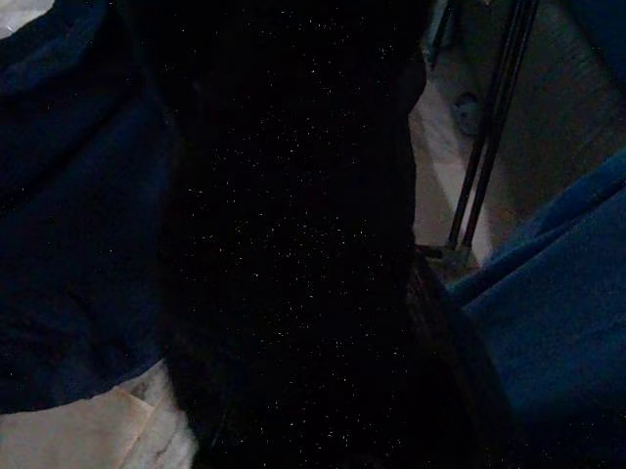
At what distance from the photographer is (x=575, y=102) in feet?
2.069

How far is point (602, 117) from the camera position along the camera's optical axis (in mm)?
578

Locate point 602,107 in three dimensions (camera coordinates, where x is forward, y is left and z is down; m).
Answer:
(0.579, -0.426, -0.181)

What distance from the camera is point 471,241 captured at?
2.571 ft

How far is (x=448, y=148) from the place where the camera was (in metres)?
0.968

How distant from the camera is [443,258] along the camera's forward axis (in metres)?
0.782

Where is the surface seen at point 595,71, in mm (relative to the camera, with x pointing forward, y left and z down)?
(600, -430, -242)

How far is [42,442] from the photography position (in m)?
0.681

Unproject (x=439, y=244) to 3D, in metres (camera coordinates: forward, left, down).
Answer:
(0.824, -0.265, 0.029)

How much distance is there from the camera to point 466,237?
77.1 cm

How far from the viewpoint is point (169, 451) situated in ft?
2.198

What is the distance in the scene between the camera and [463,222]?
770mm
